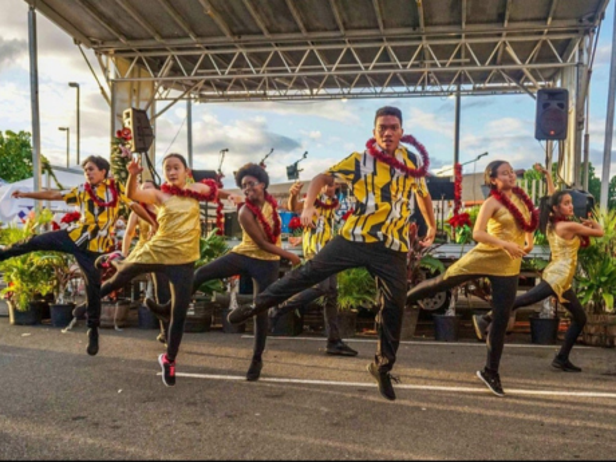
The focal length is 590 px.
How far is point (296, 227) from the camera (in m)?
6.69
